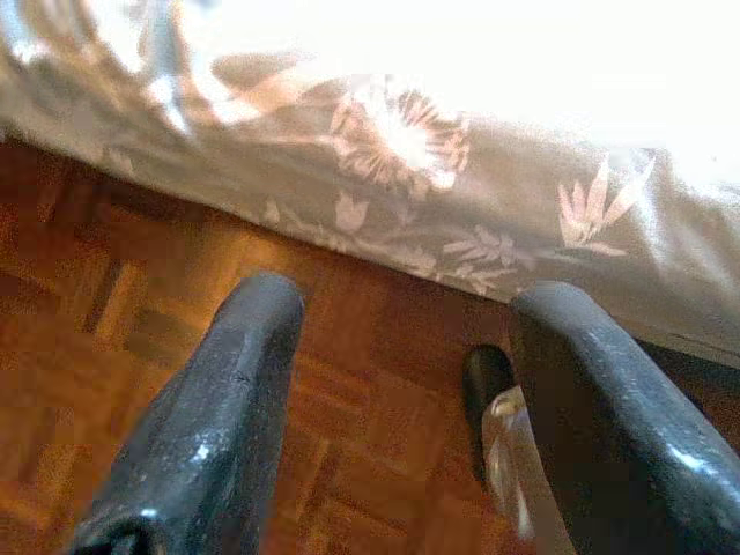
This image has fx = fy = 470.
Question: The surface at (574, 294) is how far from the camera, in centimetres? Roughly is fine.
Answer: 9

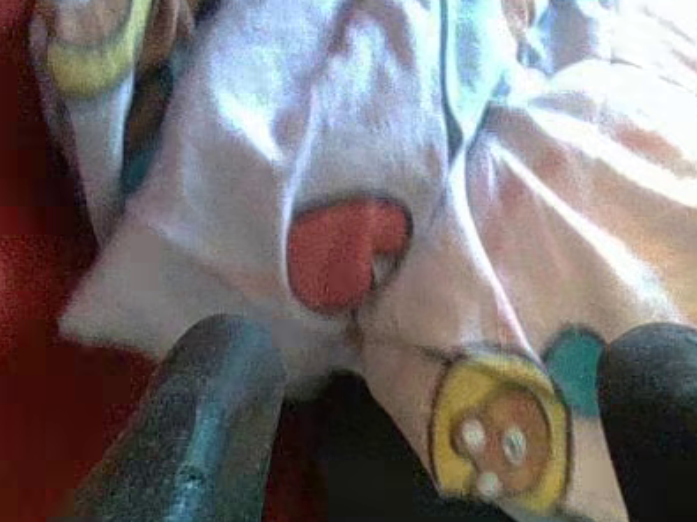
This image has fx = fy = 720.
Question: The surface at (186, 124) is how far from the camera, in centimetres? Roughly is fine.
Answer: 26

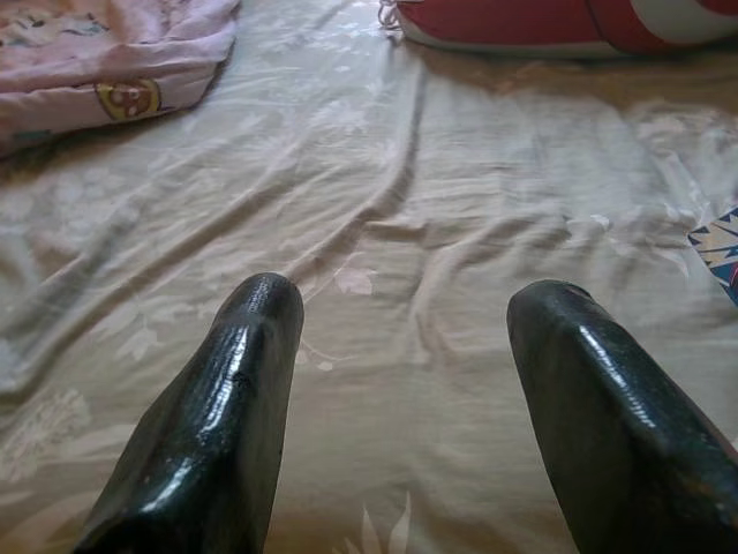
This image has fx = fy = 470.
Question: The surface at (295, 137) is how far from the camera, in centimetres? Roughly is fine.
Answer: 57

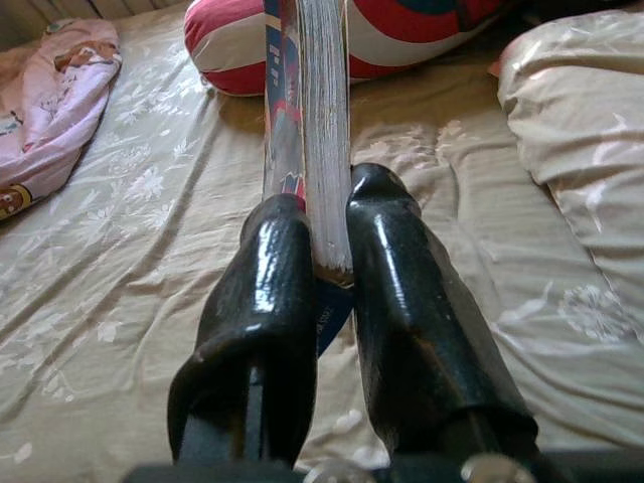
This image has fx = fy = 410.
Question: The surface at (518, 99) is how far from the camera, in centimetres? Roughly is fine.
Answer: 54

